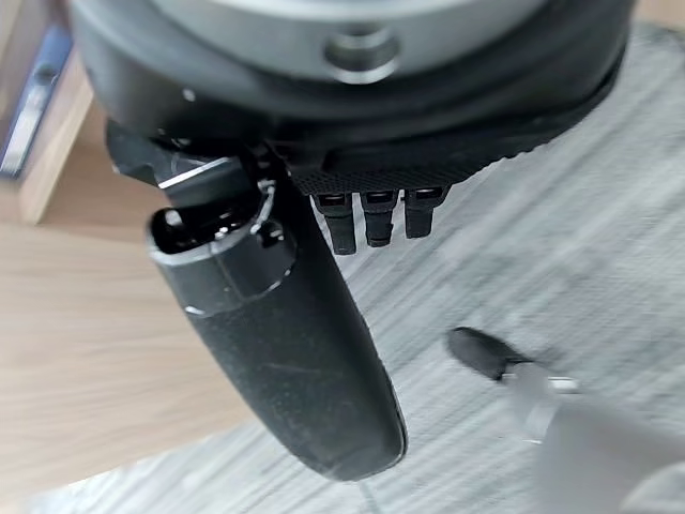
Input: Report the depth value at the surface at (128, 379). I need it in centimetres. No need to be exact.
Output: 60
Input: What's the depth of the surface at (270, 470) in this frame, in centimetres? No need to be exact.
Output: 82
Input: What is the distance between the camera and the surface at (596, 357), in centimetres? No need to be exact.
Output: 48
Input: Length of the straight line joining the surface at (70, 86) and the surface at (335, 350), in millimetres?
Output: 575
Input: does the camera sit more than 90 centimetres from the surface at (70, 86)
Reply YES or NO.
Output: NO
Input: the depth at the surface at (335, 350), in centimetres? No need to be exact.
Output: 8
